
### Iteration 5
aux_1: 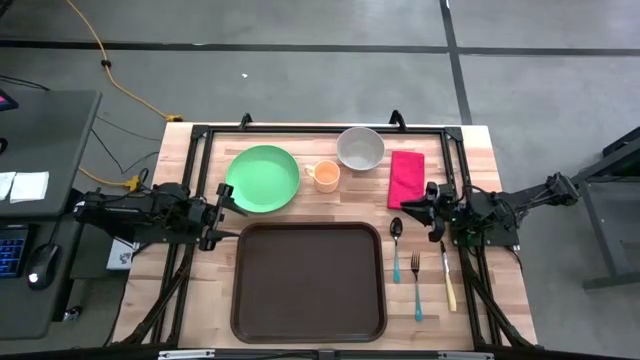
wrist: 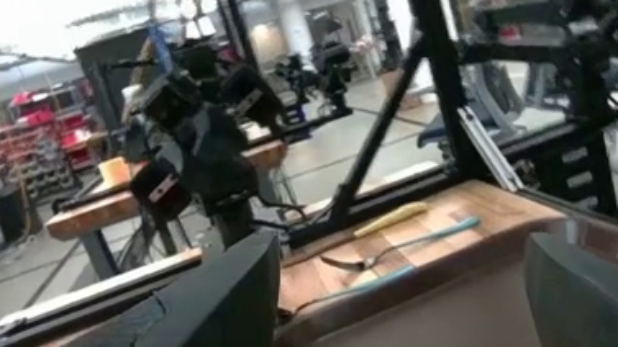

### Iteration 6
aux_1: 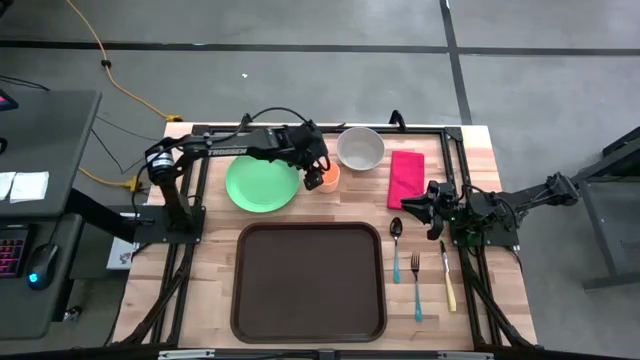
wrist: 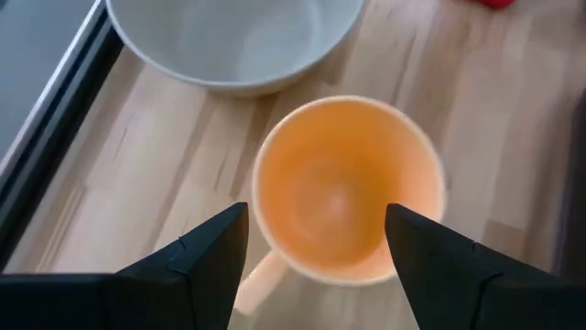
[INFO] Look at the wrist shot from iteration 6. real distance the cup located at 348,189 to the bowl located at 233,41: 0.16 m.
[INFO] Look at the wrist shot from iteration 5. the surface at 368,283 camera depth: 0.57 m.
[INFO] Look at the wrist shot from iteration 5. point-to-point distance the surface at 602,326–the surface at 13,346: 0.83 m.
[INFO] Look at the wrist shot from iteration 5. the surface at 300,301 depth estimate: 0.61 m.
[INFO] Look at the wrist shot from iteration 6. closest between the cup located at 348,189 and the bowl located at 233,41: The cup.
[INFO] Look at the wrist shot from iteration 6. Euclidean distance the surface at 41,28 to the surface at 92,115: 0.11 m.
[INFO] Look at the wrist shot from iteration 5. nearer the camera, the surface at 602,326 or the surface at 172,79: The surface at 602,326.
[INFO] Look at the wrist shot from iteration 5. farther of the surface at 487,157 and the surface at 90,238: The surface at 90,238.
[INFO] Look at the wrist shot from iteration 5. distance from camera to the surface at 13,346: 0.75 m.
